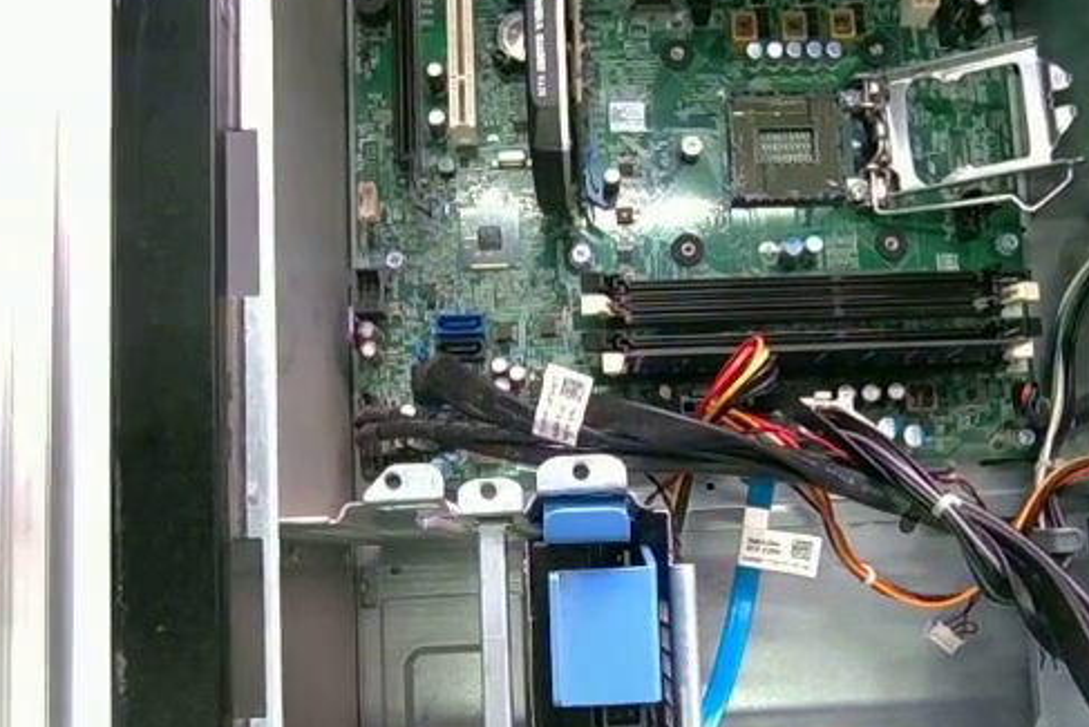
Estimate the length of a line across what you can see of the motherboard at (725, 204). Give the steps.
Actual span ~ 24.2 cm
Endpoints: (352, 204), (1018, 204)
Span in the image = 1018 - 352 = 666 px
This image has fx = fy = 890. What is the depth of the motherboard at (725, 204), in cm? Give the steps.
Distance = focal length * actual span / span in the image = 890 * 24.2 / 666 = 32.3 cm
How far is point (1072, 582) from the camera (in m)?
0.240
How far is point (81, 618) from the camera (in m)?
0.319
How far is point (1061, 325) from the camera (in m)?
0.318
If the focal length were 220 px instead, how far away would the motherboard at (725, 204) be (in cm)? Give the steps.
Distance = focal length * actual span / span in the image = 220 * 24.2 / 666 = 8.0 cm
